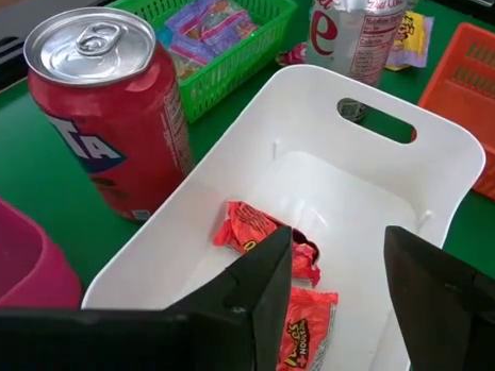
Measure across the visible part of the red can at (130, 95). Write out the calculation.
Actual size ~ 6.3 cm
Edge pixels: (65, 141), (173, 65)
Size in pixels = sqrt((173 - 65)**2 + (141 - 65)**2) = 132 px
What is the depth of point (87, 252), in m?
0.23
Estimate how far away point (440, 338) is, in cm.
6.9
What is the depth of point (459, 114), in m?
0.34
